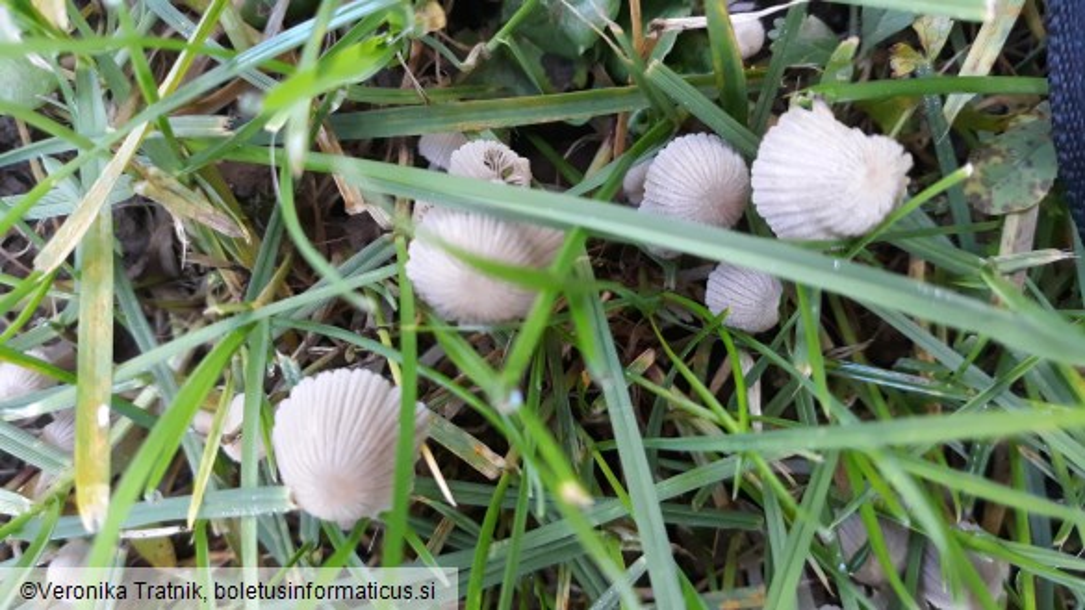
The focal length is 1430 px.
how far away is the bell-shaped mushroom cap near <342, 444> from the camera in this shot
Measure in centimetres. 12.1 cm
What's the camera depth reading for the spot at pixel <783, 210>? Measure in centimetres. 12.6 cm
Distance to the spot at pixel <664, 123> exceeds distance to the spot at pixel <967, 316> by how much? Measure in centimetres. 3.4 cm
camera to the spot at pixel <592, 136> distance pls
Measure in centimetres. 15.3 cm
